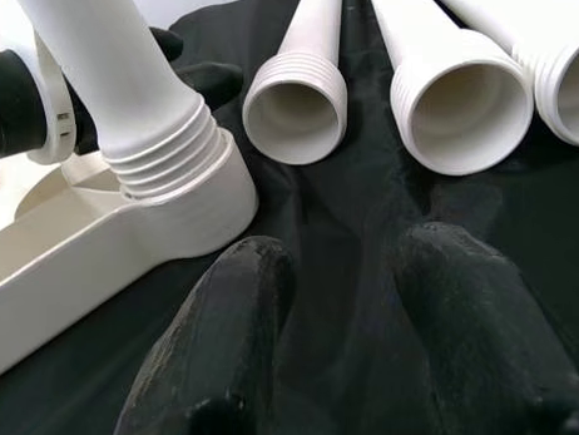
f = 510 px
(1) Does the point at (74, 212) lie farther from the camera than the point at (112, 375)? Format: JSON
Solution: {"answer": true}
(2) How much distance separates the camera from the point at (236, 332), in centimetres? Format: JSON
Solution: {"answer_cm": 6.6}
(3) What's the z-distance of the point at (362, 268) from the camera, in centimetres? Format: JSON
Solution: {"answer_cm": 20.1}
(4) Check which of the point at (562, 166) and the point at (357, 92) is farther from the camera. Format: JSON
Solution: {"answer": "point at (357, 92)"}
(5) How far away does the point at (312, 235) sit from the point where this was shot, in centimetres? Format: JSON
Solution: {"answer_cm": 22.4}
